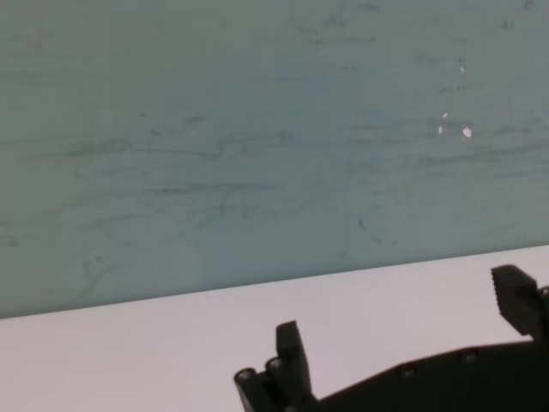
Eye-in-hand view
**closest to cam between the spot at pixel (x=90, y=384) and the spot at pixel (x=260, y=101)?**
the spot at pixel (x=90, y=384)

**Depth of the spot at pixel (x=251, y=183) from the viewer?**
approximately 47.2 cm

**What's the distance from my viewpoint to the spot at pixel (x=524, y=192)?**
approximately 51.1 cm

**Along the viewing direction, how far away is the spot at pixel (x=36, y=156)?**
approximately 44.1 cm

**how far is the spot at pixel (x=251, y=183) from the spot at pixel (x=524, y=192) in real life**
approximately 26.9 cm

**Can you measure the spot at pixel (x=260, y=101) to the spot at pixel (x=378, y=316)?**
approximately 20.9 cm

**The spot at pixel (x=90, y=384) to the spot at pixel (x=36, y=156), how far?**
approximately 20.0 cm

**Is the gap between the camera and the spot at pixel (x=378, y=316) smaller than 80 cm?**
yep

